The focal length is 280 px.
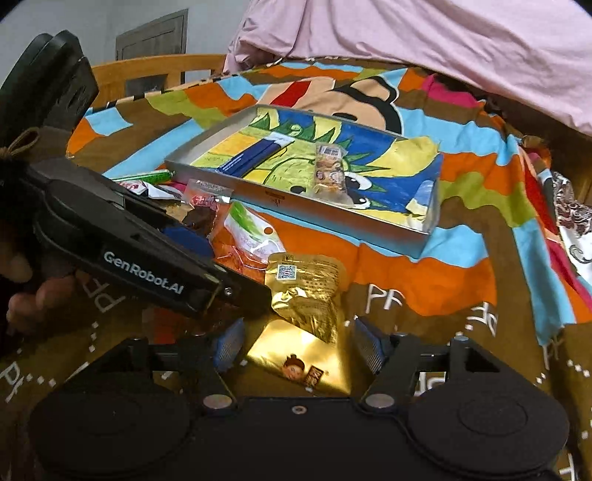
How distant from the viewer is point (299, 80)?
0.53 metres

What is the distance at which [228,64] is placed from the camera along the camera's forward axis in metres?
0.71

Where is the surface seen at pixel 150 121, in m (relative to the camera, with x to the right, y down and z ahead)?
(-0.249, -0.221, 0.374)

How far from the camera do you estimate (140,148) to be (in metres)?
0.34

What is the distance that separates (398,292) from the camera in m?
0.19

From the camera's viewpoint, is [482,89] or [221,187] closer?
[221,187]

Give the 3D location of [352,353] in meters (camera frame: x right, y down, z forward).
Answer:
(0.031, 0.058, 0.154)

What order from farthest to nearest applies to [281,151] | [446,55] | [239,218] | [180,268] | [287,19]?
1. [287,19]
2. [446,55]
3. [281,151]
4. [239,218]
5. [180,268]

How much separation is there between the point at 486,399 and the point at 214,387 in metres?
0.06

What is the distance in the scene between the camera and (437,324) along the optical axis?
0.17m

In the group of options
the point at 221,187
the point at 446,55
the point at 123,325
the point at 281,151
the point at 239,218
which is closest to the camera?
the point at 123,325

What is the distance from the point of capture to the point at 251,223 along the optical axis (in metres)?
0.23

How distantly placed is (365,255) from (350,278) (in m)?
0.04

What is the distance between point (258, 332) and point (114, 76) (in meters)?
0.67

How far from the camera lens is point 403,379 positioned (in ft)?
0.21

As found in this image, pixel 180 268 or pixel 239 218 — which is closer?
pixel 180 268

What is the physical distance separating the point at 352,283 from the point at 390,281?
0.03 metres

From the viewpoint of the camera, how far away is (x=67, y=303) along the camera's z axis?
148 mm

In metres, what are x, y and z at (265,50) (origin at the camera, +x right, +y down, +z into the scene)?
(-0.104, -0.628, 0.676)

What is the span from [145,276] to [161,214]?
0.364ft

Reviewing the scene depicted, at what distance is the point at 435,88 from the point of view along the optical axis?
1.524 ft

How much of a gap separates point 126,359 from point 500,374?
0.11 meters

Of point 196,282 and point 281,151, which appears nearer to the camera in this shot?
point 196,282
